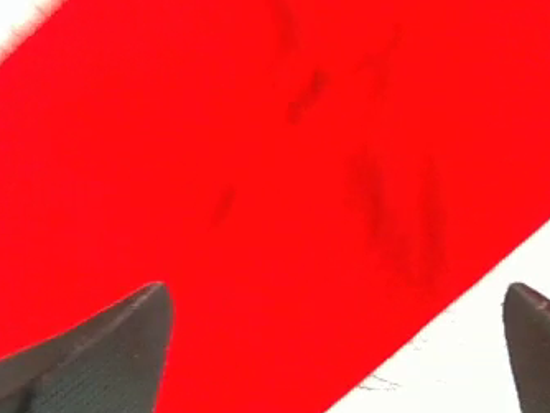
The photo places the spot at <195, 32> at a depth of 26.6 centimeters.
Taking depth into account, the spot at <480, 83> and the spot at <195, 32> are 11.5 centimeters apart.
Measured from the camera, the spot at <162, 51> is 26.9 centimeters away.
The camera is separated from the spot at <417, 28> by 25.0 centimeters.
